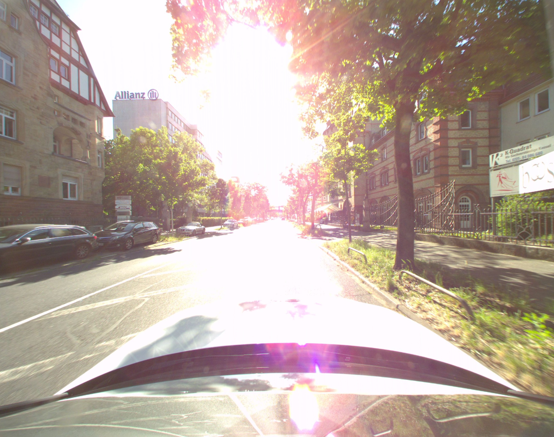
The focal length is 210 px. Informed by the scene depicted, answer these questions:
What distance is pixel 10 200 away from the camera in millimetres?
12981

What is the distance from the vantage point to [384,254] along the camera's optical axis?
6958 millimetres

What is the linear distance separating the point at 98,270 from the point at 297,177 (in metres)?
23.0

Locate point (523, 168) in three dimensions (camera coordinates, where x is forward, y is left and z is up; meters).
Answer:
(7.01, -8.23, 1.65)

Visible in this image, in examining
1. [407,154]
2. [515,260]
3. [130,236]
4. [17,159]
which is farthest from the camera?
[17,159]

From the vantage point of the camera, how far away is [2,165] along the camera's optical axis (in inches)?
500

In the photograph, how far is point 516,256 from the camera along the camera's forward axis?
20.1 feet

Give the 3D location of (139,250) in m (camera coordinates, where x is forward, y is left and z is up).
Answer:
(11.45, 7.82, -1.80)

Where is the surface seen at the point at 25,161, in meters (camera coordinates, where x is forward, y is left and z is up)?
(13.79, 17.01, 3.68)

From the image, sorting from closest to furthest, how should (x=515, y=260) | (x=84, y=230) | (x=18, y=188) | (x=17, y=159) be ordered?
(x=515, y=260) < (x=84, y=230) < (x=17, y=159) < (x=18, y=188)

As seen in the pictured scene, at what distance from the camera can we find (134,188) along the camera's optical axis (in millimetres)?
29774

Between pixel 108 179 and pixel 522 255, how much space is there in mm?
38718

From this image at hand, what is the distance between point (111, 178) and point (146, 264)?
104 ft

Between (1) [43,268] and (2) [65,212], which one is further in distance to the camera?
(2) [65,212]

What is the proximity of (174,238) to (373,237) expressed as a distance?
14.8m

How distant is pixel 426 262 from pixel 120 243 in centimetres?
1329

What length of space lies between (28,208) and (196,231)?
427 inches

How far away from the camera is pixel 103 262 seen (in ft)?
25.8

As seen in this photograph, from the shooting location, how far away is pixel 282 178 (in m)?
27.3

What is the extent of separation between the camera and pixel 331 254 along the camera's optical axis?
8250 mm

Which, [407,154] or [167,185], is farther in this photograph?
[167,185]

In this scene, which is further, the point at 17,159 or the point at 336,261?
the point at 17,159

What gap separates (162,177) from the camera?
53.5 feet
